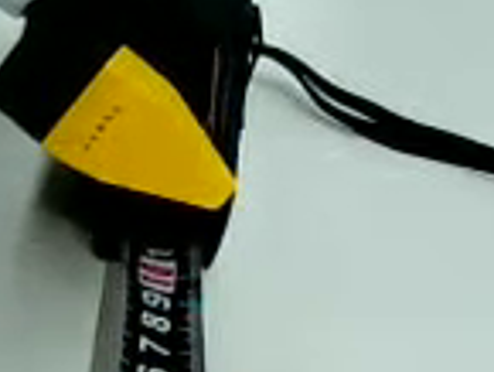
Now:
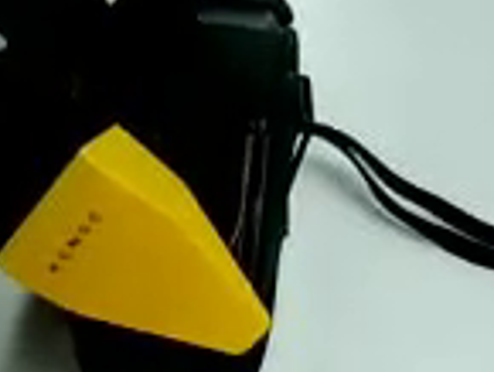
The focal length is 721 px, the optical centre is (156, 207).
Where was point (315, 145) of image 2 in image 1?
[263, 63]
